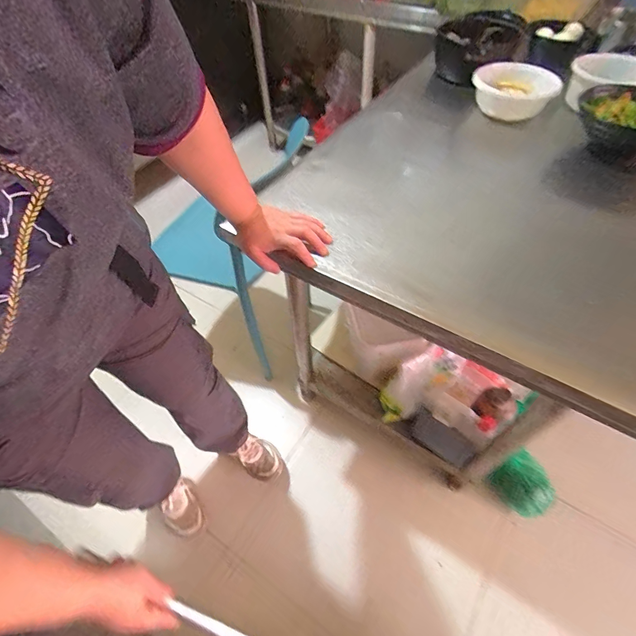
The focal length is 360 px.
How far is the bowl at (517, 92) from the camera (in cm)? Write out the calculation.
Edges: (472, 85), (563, 85)
Real span ~ 20.8 cm
Span in pixels = 563 - 472 = 91 px
Depth = focal length * real span / span in pixels = 360 * 20.8 / 91 = 82.3 cm
